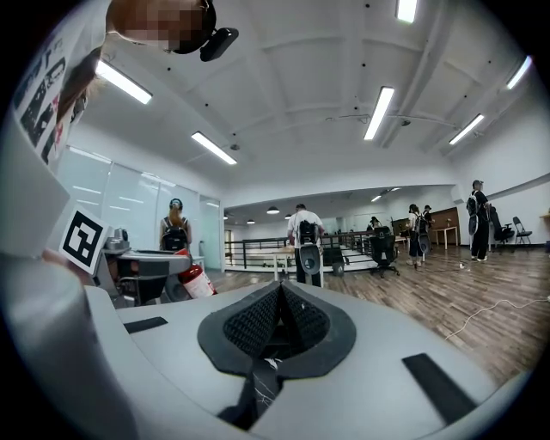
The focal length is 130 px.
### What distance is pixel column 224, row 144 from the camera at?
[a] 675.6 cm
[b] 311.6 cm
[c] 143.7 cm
[b]

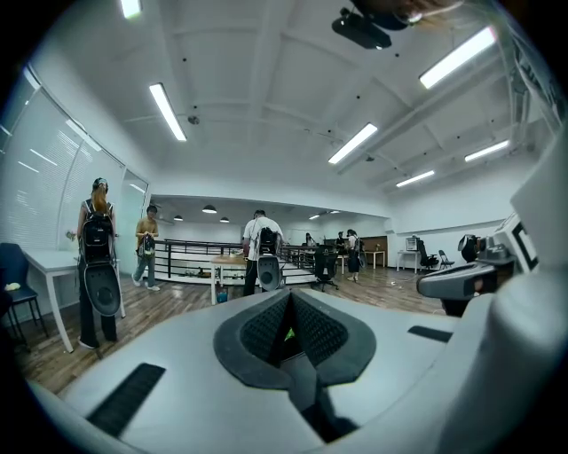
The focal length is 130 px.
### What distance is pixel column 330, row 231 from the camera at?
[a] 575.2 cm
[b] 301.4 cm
[a]

